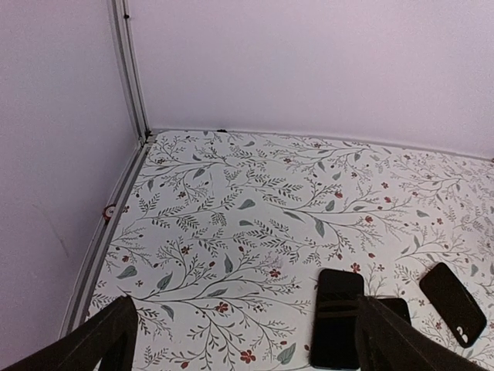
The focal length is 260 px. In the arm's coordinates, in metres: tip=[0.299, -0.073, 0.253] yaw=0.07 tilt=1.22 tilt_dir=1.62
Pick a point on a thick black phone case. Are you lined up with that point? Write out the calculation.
Thick black phone case: pixel (455, 304)
Where the gripper would land if it went straight down: (236, 364)
Offset right in the image: about 0.354 m
Offset up in the image: about 0.036 m
Image right, in the arm's axes = (cos(yaw), sin(yaw)) = (cos(0.07), sin(0.07)) = (0.998, 0.070)
Image up, in the arm's axes = (-sin(yaw), cos(yaw)) = (-0.070, 0.998)
Move = offset right * image right + offset up * image up = 0.354 * (0.998, 0.070) + 0.036 * (-0.070, 0.998) = (0.351, 0.061) m
Target = tip + move = (0.299, -0.073) + (0.351, 0.061) = (0.650, -0.012) m
Length of the move = sqrt(0.351^2 + 0.061^2) = 0.356 m
Lined up (within 0.02 m)? 0.356 >= 0.02, so no
